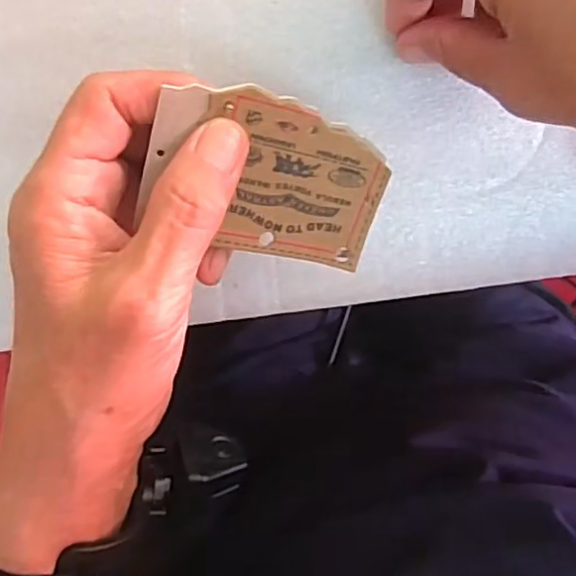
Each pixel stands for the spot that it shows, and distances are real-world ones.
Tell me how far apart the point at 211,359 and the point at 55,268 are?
205 millimetres

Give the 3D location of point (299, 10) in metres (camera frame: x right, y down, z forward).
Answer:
(0.005, -0.118, 0.258)

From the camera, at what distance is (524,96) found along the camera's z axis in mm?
195

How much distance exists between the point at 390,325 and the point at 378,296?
158mm

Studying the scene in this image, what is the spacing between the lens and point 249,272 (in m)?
0.272

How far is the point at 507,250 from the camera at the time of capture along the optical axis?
0.865 feet

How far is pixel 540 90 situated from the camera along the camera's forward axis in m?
0.190

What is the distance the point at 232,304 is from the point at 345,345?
0.157 m

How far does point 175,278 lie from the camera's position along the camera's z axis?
0.608 ft

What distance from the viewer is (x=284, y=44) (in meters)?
0.259

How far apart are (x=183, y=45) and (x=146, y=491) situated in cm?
18.1

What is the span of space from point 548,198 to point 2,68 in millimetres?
237

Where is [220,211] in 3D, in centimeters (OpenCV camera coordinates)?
(-2.0, -2.4, 19.2)

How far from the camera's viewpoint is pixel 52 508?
205 mm

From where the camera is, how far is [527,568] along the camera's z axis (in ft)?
0.873

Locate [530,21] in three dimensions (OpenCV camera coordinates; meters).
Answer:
(0.072, -0.079, 0.179)

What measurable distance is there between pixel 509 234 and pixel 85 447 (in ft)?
0.589

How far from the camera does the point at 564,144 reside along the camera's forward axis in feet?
0.841
